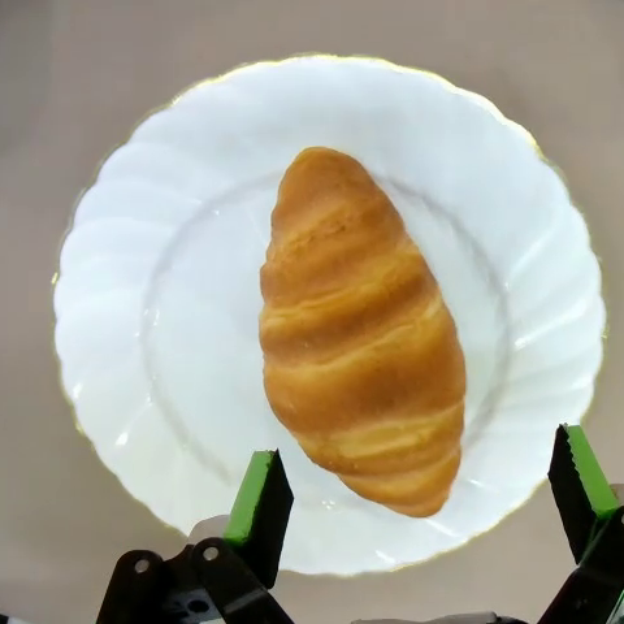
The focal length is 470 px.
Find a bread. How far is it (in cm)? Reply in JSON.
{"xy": [362, 332], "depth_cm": 13.7}
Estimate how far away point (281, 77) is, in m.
0.134
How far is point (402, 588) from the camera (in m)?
0.245
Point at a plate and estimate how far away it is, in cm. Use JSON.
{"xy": [135, 260], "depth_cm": 15.5}
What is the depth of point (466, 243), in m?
0.165
